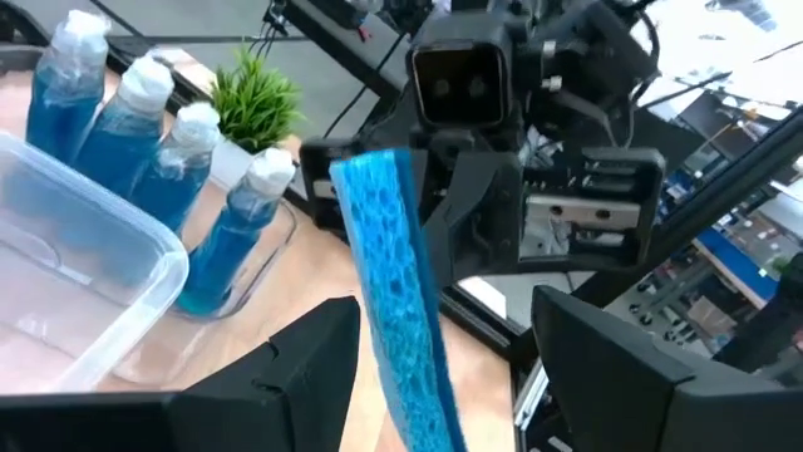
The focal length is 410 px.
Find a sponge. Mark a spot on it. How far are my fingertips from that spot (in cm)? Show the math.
Where the fingertips would meet: at (442, 301), depth ~ 11.0 cm
Sponge: at (372, 177), depth ~ 10.1 cm
Ahead = object depth - fingertip depth = 10.1 - 11.0 = -0.9 cm
Right of the fingertips ~ -1.8 cm
Down from the fingertips ~ -3.2 cm
Distance = sqrt(ahead**2 + right**2 + down**2) = sqrt((-0.9)**2 + (-1.8)**2 + (-3.2)**2) = 3.8 cm
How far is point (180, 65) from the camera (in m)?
0.638
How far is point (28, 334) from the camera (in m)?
0.278
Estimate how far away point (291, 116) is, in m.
0.483
